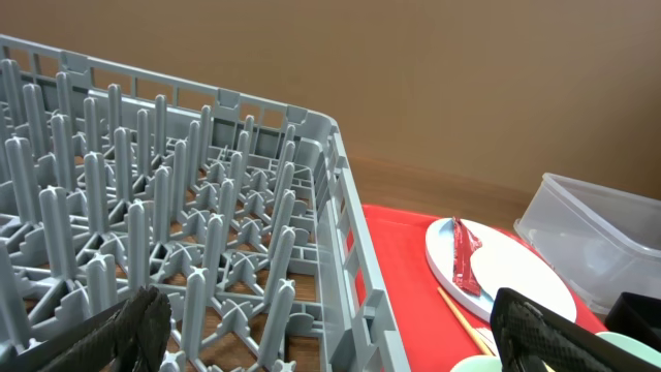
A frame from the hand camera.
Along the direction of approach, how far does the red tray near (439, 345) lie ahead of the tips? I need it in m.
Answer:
0.143 metres from the fingertips.
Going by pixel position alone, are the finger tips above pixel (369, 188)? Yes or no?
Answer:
No.
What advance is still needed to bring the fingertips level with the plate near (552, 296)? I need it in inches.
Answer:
The plate near (552, 296): 9.2 inches.
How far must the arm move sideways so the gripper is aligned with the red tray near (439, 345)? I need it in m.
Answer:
Estimate: 0.102 metres right.
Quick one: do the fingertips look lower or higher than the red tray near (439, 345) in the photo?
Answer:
The fingertips are higher in the photo.
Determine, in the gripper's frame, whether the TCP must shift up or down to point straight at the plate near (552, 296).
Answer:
You'd move down.
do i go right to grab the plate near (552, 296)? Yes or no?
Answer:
Yes
